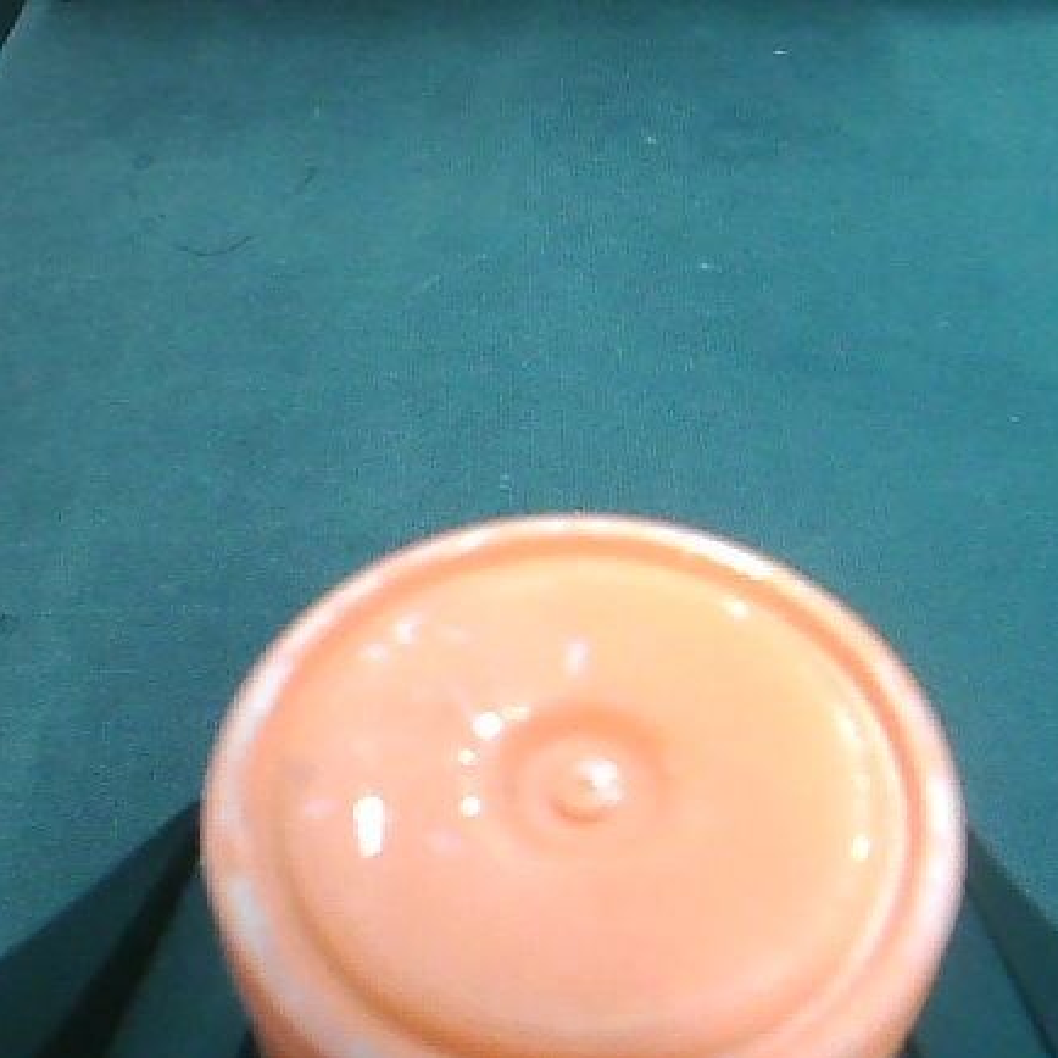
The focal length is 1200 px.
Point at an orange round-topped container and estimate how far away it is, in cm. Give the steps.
Pixel: (586, 810)
Edge pixels: (205, 843), (961, 843)
Size in the image = 961 - 205 = 756 px
True size: about 4.8 cm
Depth = focal length * true size / size in the image = 1200 * 4.8 / 756 = 7.6 cm
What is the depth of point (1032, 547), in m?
0.486
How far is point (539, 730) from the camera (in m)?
0.082
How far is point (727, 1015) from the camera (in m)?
0.068
